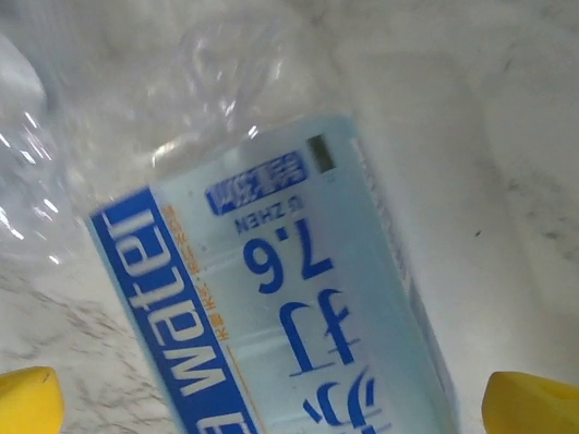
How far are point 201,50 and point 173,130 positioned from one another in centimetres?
2.5

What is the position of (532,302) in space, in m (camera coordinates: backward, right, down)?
(-0.113, 0.063, 0.022)

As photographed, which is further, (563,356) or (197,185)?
(563,356)

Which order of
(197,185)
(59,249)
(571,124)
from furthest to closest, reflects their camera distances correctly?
(59,249)
(571,124)
(197,185)

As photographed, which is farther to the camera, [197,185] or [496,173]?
[496,173]

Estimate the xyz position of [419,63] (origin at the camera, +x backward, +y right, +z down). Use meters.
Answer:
(-0.110, 0.033, -0.039)

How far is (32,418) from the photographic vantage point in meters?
0.080

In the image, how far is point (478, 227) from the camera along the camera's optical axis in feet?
0.372

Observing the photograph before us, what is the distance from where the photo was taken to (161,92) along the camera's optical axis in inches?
5.12

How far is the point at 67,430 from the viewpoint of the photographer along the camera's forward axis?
168 millimetres

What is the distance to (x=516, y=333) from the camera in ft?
0.379

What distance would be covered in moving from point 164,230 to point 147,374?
103mm

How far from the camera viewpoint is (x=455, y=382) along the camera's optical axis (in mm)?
122

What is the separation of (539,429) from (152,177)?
4.65 inches

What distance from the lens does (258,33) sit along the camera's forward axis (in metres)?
0.119

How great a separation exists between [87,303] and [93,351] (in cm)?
1.9

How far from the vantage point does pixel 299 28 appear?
0.116 m
